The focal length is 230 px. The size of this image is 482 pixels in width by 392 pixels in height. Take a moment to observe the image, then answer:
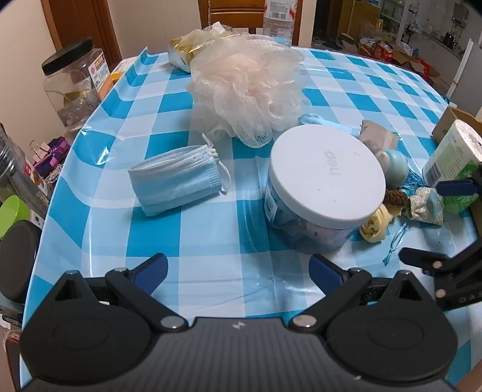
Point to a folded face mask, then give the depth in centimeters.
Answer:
(178,181), 20.0 centimeters

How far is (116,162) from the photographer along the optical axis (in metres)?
0.258

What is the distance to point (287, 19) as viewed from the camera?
1.057 feet

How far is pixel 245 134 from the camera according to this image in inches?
8.15

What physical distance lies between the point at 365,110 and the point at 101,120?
0.435 metres

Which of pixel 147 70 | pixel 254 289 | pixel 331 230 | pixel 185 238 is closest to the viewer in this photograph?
pixel 331 230

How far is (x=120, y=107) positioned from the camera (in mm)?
323

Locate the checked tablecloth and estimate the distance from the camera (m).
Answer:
(211, 241), 0.205 m

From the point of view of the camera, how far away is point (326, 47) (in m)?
2.442

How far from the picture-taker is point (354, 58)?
0.469 m

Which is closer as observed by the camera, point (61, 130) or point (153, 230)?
point (153, 230)

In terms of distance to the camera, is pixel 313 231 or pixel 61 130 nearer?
pixel 313 231

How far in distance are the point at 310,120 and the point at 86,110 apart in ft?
1.112

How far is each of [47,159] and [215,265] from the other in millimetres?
302

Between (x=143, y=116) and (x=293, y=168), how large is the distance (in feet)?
0.866

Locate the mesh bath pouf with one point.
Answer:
[246,87]

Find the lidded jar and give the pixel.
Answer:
[325, 181]

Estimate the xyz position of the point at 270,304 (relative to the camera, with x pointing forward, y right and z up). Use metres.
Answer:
(0.174, 0.027, -0.085)

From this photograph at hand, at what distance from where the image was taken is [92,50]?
0.751ft

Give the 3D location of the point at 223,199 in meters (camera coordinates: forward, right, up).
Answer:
(0.229, -0.015, 0.004)

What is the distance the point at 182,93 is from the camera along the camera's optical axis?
0.342 metres
